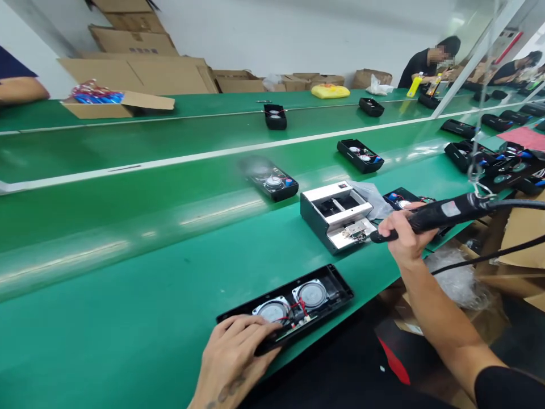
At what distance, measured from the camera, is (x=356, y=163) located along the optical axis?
65.0 centimetres

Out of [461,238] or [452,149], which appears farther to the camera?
[461,238]

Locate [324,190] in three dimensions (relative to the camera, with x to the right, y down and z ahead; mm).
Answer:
(119, -44, 407)

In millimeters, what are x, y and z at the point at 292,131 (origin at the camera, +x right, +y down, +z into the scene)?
(107, -521, 980)

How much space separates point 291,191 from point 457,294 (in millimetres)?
965

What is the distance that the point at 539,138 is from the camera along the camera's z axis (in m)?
0.717

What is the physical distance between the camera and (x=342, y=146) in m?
0.698

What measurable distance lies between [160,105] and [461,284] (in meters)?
1.764

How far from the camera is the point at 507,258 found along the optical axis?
1.331 feet

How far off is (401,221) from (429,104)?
1930 millimetres

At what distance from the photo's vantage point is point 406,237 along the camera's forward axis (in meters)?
0.204

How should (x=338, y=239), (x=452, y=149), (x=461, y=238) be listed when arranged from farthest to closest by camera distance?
(x=461, y=238)
(x=452, y=149)
(x=338, y=239)

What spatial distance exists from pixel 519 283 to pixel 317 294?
34.15 inches

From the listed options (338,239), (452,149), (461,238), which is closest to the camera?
(338,239)

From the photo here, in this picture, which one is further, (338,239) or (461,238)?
(461,238)

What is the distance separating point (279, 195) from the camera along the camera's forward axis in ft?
1.904

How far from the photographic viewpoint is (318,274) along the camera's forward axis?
396 mm

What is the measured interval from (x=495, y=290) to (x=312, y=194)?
3.452 feet

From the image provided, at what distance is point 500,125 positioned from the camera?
79.4 cm

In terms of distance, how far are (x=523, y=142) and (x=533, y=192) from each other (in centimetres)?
69.1

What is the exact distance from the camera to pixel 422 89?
1.396m

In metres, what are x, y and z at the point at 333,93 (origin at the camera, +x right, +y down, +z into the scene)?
(0.415, -1.050, 1.199)
